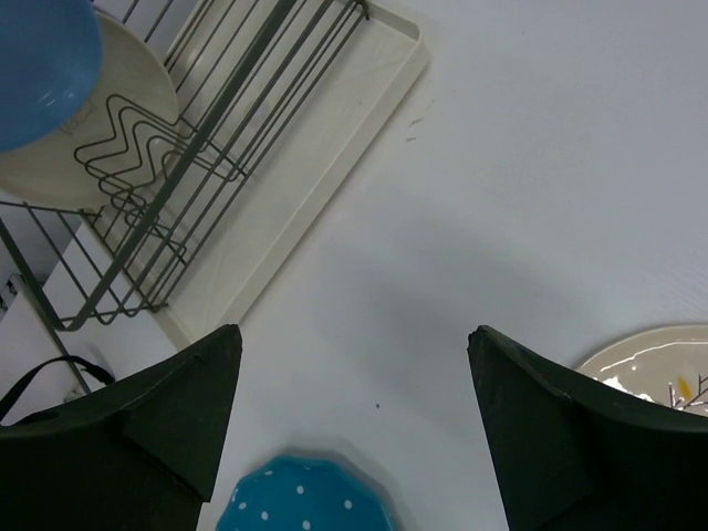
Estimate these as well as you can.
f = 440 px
the point at x=568, y=232 depth (centimetres): 33.8
the point at x=177, y=487 depth (centimetres): 9.7
the point at x=662, y=257 depth (centimetres): 30.8
the point at x=423, y=385 depth (centimetres): 36.6
the point at x=345, y=499 depth (centimetres): 36.9
the point at x=685, y=73 depth (centimetres): 32.1
camera-to-point at x=293, y=379 distance (centimetres): 41.9
Euclidean the point at x=345, y=499–the point at x=568, y=232 (centimetres): 28.6
